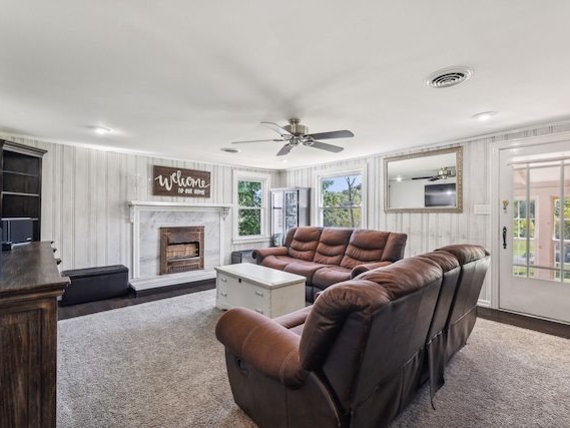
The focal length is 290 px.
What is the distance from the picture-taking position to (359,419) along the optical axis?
1.27m

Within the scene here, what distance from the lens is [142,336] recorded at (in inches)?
115

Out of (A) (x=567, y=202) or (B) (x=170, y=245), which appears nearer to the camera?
(A) (x=567, y=202)

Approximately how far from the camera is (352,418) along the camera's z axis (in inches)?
48.5

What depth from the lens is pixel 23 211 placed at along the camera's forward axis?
3785mm

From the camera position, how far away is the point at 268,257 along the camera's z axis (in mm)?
4672

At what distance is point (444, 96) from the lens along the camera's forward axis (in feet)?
8.16

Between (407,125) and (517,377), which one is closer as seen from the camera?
(517,377)

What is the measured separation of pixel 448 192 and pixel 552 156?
1.15m

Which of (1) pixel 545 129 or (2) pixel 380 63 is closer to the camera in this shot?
(2) pixel 380 63

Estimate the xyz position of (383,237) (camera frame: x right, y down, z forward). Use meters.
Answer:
(1.35, 0.32, 3.97)

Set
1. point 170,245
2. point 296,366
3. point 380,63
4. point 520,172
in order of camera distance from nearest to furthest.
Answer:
point 296,366
point 380,63
point 520,172
point 170,245

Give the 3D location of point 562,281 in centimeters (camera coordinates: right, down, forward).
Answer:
(312, 75, 320)

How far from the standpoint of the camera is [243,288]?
3.31 metres

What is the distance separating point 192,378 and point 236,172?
456 centimetres

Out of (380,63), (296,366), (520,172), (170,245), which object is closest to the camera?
(296,366)

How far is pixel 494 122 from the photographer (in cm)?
318

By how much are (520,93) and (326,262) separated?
2.94 m

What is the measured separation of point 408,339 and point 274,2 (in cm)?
178

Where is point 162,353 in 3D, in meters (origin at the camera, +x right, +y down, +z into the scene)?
(-1.06, 1.21, 2.57)

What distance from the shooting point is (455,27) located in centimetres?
156

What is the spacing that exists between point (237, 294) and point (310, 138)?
1.92m

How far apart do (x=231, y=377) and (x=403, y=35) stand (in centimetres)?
225
